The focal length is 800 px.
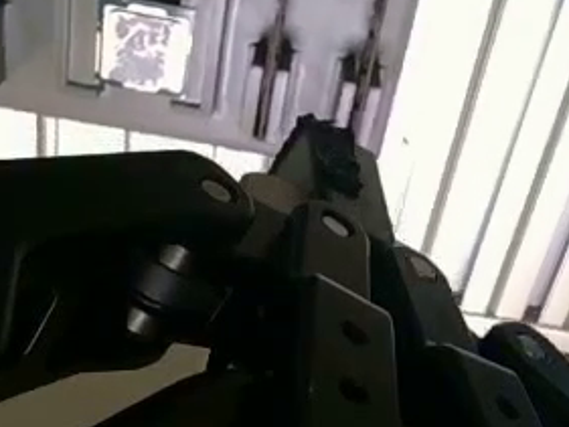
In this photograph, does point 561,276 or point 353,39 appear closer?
point 353,39

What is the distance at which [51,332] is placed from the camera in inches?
3.77

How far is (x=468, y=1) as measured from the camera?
12.31 inches

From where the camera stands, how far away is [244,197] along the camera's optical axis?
11.6 centimetres

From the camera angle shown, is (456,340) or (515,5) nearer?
(456,340)

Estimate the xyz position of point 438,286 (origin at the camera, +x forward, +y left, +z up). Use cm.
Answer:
(11.9, -2.3, -1.1)

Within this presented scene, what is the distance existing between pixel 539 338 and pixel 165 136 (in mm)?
253

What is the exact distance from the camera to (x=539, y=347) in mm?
116

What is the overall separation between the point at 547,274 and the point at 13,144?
0.255m

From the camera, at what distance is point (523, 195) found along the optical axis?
35.7 centimetres

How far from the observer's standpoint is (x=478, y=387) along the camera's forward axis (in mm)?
92

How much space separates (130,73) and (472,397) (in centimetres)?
25.4

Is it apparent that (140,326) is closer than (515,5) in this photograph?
Yes

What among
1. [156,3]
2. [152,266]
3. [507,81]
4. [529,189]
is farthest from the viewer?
[529,189]

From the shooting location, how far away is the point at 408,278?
11.8cm

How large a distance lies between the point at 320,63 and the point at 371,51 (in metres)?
0.021

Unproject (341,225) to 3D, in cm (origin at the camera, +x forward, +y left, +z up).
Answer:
(12.1, -0.9, -0.2)

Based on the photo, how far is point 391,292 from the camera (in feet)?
0.382

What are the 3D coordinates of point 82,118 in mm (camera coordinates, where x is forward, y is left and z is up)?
(343, 86, 40)

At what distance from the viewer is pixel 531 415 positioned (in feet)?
0.302

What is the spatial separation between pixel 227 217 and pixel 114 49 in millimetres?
222

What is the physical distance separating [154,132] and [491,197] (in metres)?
0.151

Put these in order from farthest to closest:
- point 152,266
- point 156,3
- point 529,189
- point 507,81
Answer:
point 529,189, point 507,81, point 156,3, point 152,266
